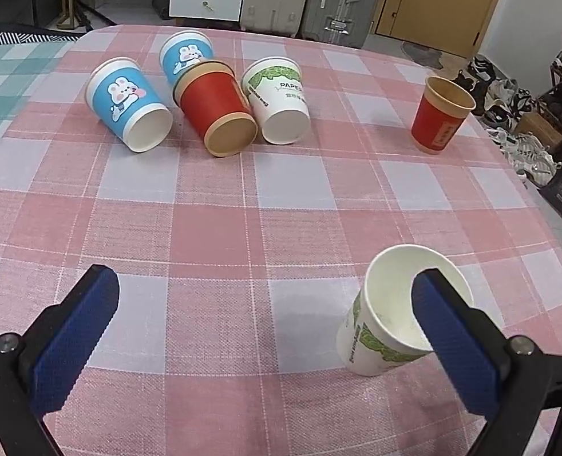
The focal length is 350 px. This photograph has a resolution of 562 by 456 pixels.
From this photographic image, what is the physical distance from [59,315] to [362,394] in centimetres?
21.7

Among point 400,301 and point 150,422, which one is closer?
point 150,422

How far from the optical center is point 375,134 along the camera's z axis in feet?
1.45

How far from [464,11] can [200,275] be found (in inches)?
109.49

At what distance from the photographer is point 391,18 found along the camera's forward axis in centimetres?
203.7

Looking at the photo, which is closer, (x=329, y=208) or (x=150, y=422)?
(x=150, y=422)

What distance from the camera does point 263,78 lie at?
367mm

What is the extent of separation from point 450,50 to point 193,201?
9.079 feet

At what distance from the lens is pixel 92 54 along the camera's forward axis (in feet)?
1.45

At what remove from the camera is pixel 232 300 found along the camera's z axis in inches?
10.37

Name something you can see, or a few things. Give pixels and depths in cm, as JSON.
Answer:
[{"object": "red cup", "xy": [441, 117], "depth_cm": 39.1}]

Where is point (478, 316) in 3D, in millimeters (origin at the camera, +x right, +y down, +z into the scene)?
(58, 28, 90)

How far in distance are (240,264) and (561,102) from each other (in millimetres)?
2081

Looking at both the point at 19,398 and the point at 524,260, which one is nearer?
the point at 19,398

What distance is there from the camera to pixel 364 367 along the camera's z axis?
0.23m

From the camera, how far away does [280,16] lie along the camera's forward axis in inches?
59.05

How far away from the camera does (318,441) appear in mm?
208

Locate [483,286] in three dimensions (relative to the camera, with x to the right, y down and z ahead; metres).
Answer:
(0.207, 0.068, 0.317)
